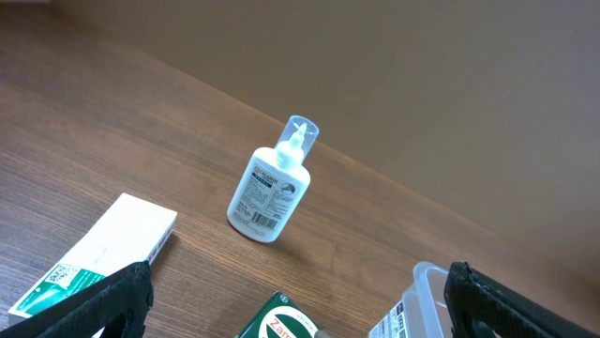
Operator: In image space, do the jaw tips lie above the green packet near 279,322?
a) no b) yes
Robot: b)
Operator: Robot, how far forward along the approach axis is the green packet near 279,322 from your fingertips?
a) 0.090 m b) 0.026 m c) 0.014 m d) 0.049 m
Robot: a)
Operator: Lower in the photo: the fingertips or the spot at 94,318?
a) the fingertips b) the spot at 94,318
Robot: b)
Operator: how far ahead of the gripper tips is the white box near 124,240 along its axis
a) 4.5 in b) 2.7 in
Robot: a)
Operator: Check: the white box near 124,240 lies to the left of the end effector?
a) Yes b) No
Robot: a)
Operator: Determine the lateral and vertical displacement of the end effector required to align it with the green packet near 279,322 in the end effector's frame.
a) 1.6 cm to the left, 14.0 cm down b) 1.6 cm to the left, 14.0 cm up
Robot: a)
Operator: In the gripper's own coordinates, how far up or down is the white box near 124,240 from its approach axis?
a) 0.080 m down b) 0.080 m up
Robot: a)
